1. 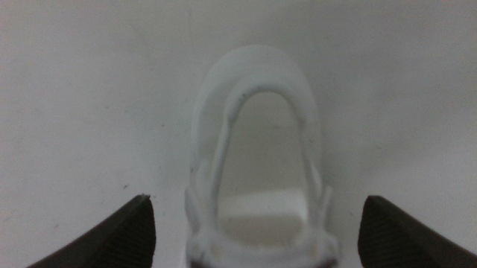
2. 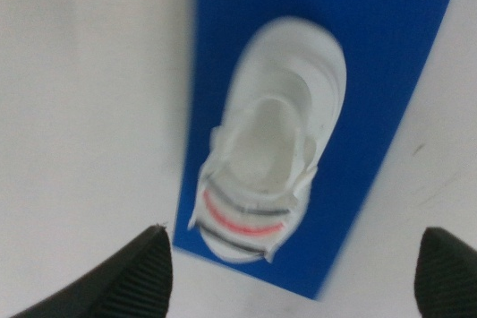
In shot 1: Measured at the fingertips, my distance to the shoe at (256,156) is three centimetres.
